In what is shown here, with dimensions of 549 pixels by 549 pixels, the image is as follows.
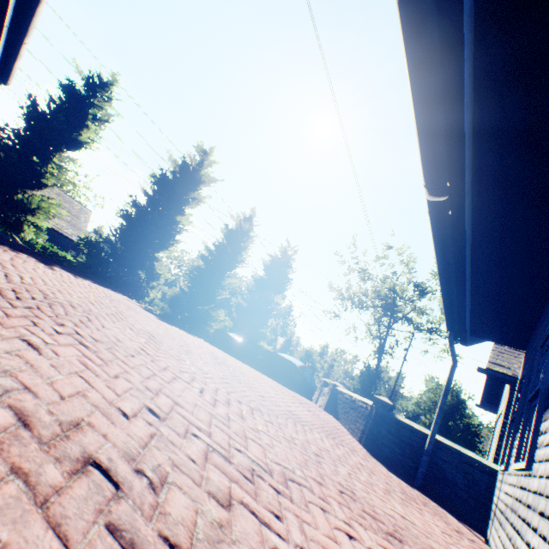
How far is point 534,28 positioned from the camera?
1894mm

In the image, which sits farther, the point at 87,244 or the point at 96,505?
the point at 87,244

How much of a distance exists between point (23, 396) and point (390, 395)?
103 feet

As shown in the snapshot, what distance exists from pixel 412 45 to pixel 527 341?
20.5 ft

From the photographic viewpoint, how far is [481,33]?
6.69 ft

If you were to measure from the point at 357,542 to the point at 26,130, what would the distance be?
54.5ft

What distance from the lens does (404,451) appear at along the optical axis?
584 cm

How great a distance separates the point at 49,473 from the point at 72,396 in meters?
0.74

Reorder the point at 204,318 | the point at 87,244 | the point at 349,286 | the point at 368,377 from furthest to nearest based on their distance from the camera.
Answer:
the point at 349,286 > the point at 368,377 > the point at 204,318 > the point at 87,244

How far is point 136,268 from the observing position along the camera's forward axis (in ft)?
47.1

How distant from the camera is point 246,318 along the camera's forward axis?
73.0ft

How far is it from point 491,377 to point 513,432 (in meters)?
4.63

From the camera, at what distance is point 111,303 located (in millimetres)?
6270

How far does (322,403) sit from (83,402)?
8.02 metres

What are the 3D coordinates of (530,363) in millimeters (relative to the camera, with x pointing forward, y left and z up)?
(4406, -4110, -1425)

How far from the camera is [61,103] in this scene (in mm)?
11891

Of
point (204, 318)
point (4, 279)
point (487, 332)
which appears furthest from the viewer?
point (204, 318)

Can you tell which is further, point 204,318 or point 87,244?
point 204,318

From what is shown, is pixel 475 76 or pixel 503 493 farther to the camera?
pixel 503 493

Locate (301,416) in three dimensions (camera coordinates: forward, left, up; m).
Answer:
(5.52, -0.54, -2.86)

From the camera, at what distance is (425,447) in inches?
218

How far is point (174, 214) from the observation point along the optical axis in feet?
52.7

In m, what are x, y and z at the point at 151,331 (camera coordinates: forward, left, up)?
(5.49, 2.46, -1.14)
